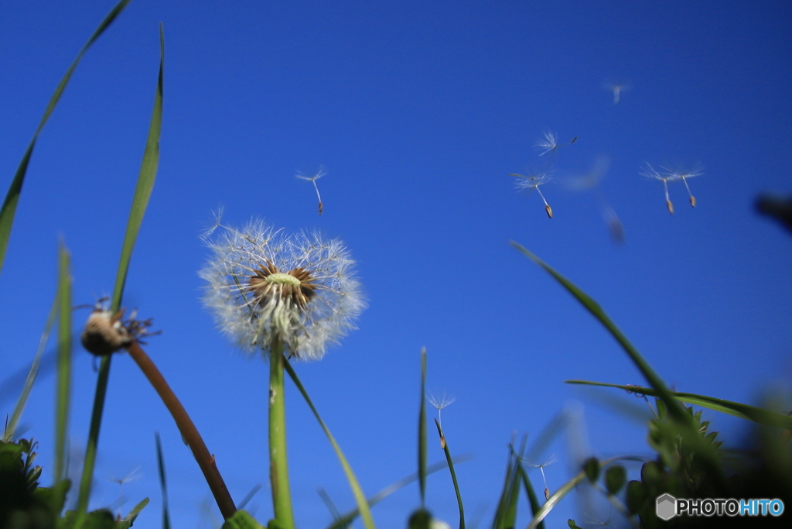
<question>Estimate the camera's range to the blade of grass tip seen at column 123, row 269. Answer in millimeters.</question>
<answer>193 millimeters</answer>
